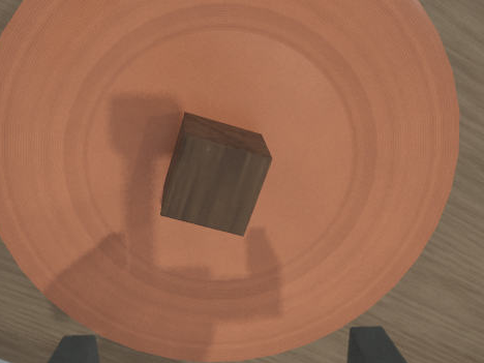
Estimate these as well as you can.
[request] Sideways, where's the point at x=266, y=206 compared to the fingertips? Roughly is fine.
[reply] right: 0.03 m
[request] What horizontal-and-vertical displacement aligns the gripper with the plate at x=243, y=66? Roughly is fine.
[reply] right: 0.01 m, up: 0.05 m
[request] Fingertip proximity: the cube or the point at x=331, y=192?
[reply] the cube
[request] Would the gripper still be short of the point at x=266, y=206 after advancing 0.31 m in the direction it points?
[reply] no
